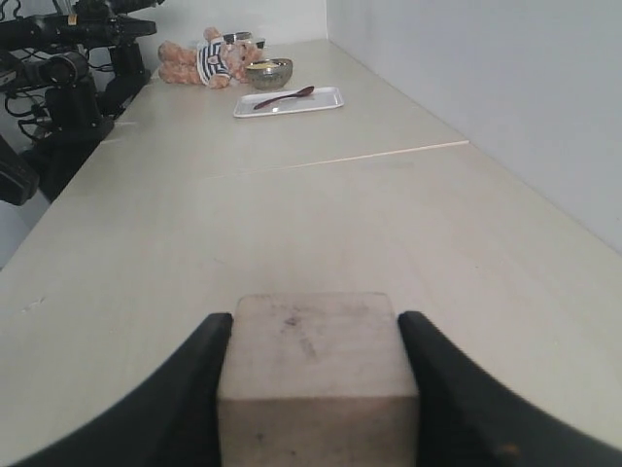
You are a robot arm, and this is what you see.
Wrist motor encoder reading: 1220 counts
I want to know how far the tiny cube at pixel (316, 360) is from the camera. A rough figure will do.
94mm
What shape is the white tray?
The white tray is rectangular.
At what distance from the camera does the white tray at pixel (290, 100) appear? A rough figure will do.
1224mm
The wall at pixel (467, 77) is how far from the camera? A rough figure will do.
828mm
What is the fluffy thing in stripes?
It is a teddy bear.
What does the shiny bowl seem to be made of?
Shiny metal
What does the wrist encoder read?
The wrist encoder reads 1220 counts.
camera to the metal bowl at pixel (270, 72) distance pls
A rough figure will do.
1384mm
